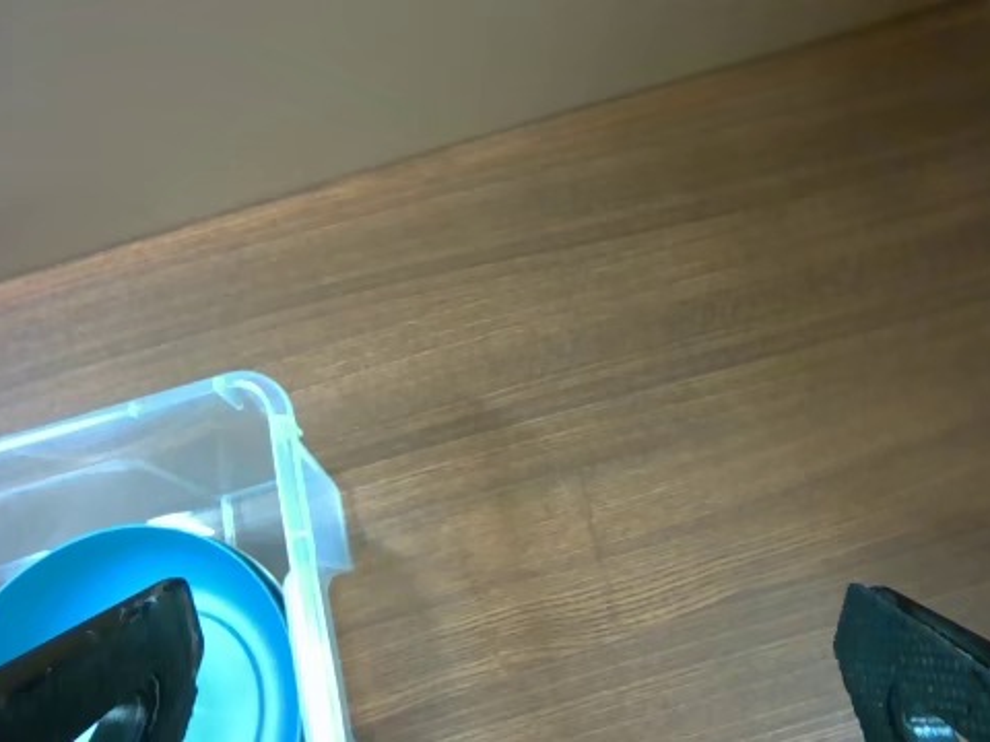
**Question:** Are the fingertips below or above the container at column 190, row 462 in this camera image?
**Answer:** below

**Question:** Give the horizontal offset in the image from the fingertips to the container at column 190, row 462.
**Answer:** 7.7 inches left

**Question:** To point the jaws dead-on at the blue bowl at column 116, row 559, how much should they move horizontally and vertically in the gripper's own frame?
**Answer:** 9.2 inches left / 7.1 inches down

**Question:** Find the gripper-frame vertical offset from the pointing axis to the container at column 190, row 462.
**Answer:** 5.2 inches down

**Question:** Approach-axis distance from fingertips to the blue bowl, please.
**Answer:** 8.6 inches

